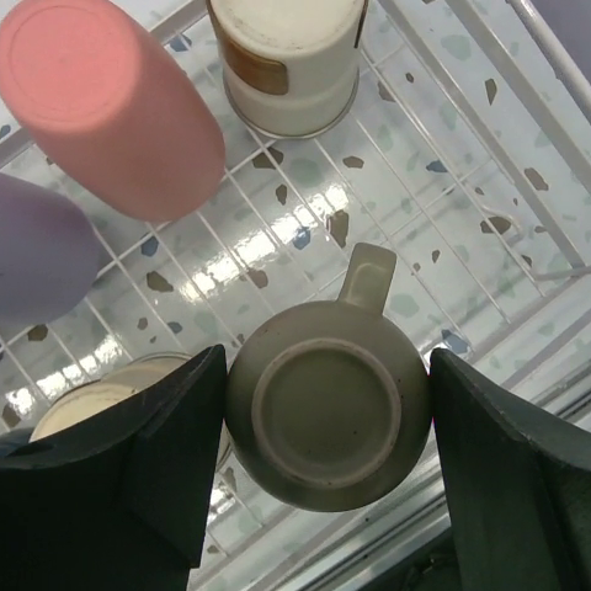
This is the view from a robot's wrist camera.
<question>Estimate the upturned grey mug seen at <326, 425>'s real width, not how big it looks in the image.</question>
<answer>Probably around 57 mm.</answer>
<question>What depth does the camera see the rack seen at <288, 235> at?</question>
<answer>323 mm or so.</answer>
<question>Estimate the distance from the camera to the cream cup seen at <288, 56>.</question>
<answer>Somewhere near 195 mm.</answer>
